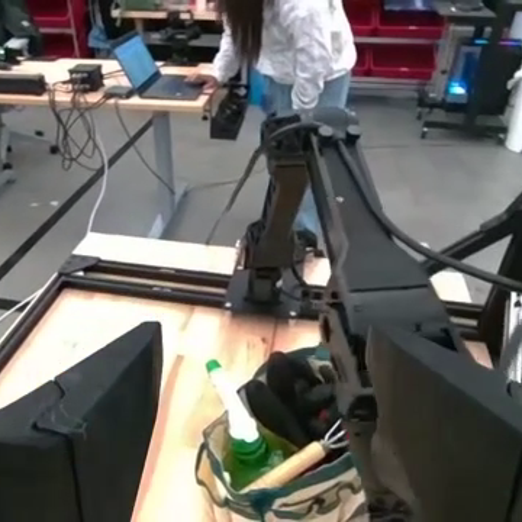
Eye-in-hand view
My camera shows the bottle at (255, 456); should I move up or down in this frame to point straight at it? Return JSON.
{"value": "down"}
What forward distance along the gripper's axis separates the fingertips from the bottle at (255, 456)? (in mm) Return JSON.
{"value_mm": 272}
